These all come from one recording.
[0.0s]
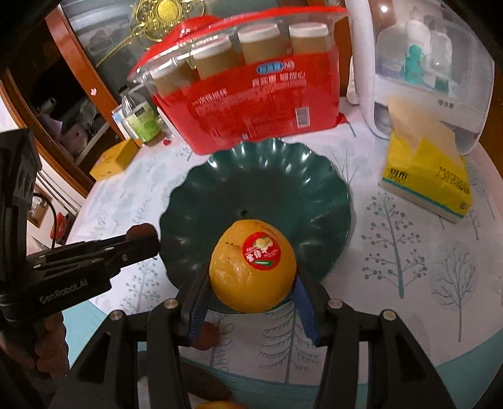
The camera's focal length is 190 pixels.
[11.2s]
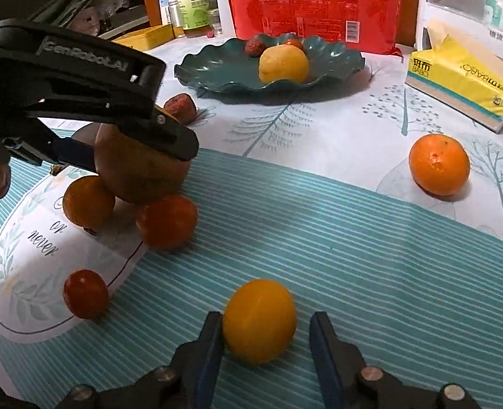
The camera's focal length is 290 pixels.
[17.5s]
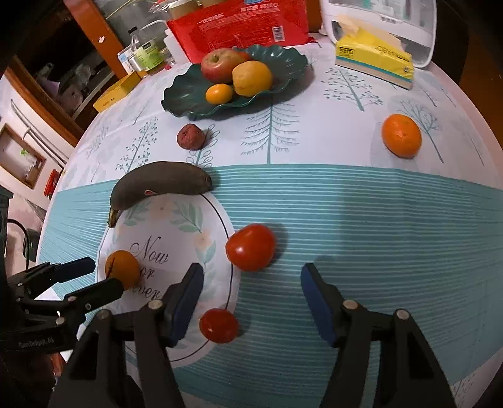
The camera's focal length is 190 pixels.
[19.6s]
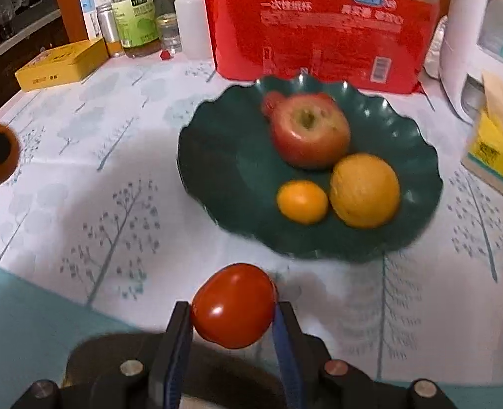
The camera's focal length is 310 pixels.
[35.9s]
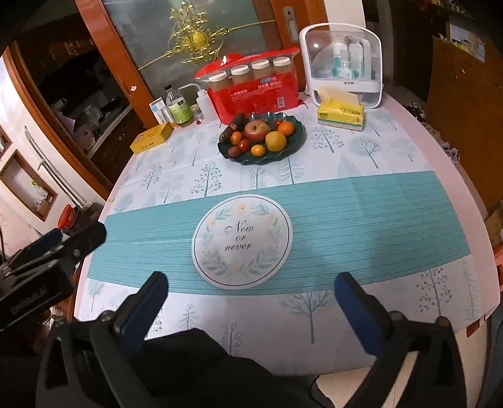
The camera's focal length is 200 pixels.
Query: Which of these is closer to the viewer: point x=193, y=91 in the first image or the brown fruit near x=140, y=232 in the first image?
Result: The brown fruit near x=140, y=232 in the first image.
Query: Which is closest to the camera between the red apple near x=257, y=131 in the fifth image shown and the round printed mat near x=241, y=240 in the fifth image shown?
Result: The round printed mat.
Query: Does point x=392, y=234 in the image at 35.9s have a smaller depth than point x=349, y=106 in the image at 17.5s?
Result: No.
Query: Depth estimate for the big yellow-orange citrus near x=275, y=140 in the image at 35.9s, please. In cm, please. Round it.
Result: 46 cm.
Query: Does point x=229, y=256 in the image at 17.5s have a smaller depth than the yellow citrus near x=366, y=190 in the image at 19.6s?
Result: Yes.
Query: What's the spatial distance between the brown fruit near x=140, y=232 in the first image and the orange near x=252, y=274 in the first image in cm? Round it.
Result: 12 cm.
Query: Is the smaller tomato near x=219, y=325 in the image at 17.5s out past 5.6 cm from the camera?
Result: Yes.
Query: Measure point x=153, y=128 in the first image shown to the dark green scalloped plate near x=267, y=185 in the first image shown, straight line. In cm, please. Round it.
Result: 37 cm.
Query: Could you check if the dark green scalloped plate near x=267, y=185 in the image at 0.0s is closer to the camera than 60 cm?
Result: Yes.
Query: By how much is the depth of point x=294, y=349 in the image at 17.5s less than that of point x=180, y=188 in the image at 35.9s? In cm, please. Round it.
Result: 40 cm.
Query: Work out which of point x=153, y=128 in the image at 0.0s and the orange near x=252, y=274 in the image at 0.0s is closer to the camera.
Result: The orange near x=252, y=274 in the image at 0.0s.
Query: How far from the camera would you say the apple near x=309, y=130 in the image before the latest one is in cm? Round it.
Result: 22 cm.
